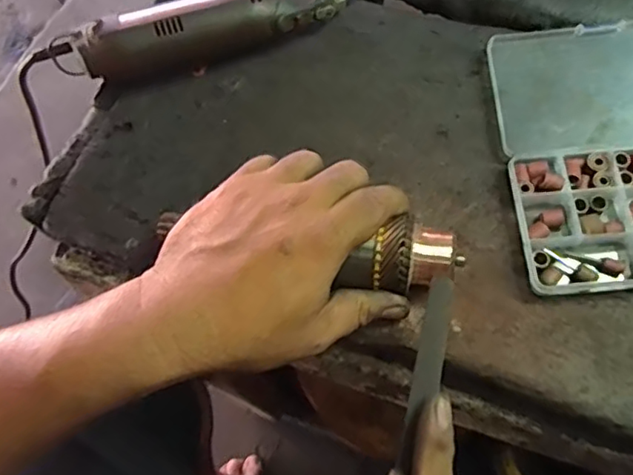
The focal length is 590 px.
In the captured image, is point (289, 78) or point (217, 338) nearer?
point (217, 338)

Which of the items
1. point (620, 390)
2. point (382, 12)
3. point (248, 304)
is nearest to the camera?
point (248, 304)

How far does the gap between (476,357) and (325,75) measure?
234mm

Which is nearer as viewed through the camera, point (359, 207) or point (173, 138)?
point (359, 207)

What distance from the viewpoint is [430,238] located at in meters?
0.354

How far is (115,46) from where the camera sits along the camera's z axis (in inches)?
16.44

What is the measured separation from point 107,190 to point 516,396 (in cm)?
30.3

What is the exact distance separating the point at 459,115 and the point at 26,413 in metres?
0.323

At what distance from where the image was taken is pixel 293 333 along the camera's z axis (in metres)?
0.327

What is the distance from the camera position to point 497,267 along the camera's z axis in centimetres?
38.4

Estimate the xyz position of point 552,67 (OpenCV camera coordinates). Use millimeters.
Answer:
(178, -128, 417)

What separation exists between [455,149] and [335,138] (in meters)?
0.089

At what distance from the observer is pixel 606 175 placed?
0.381 meters

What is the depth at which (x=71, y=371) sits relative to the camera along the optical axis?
31.5cm

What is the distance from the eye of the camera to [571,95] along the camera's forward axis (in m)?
0.408

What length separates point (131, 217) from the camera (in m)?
0.417

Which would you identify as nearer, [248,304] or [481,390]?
[248,304]

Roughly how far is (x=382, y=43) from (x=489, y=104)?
9.9 cm

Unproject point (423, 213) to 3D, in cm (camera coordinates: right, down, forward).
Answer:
(7.5, -1.7, 40.3)

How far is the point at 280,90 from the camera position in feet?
1.465

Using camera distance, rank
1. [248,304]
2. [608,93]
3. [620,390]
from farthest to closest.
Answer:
[608,93]
[620,390]
[248,304]

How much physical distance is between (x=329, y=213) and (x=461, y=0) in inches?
10.26

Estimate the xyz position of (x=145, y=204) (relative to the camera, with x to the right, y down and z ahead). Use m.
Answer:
(-0.117, -0.025, 0.422)
